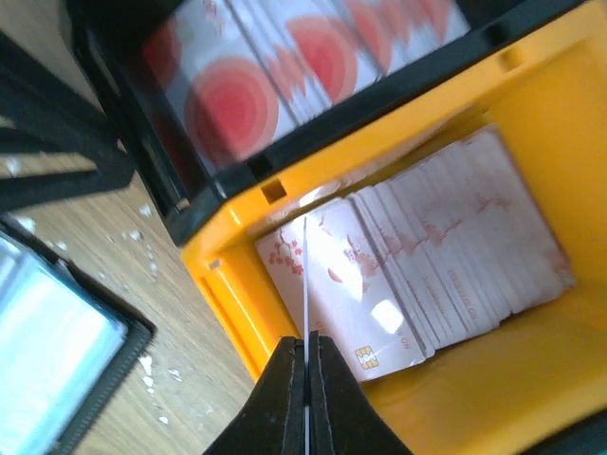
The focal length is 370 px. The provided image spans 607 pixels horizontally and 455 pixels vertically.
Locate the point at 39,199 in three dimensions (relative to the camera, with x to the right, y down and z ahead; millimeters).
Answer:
(-102, -11, 141)

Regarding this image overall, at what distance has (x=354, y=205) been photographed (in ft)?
0.58

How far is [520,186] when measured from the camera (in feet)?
0.57

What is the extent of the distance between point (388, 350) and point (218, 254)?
0.09m

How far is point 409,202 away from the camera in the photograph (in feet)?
0.58

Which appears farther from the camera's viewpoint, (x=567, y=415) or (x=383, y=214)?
(x=383, y=214)

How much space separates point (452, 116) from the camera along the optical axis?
0.423 feet

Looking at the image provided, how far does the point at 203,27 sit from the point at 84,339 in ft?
0.56

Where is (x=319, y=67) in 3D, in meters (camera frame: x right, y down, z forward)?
(0.007, -0.077, 0.177)

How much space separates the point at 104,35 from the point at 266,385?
0.596ft

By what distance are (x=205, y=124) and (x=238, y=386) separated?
0.14 metres

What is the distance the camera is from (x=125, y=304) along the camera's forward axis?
206mm

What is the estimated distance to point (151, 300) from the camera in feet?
0.67

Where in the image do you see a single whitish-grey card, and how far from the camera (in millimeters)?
[334,308], 184 millimeters

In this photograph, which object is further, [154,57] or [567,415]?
[154,57]

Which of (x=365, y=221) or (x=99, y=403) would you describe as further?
(x=99, y=403)

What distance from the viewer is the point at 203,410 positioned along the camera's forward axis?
0.20 meters

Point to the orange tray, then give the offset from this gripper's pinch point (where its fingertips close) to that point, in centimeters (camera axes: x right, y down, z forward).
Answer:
[493, 85], offset (5.9, -7.8, 2.1)

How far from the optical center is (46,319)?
0.642 ft
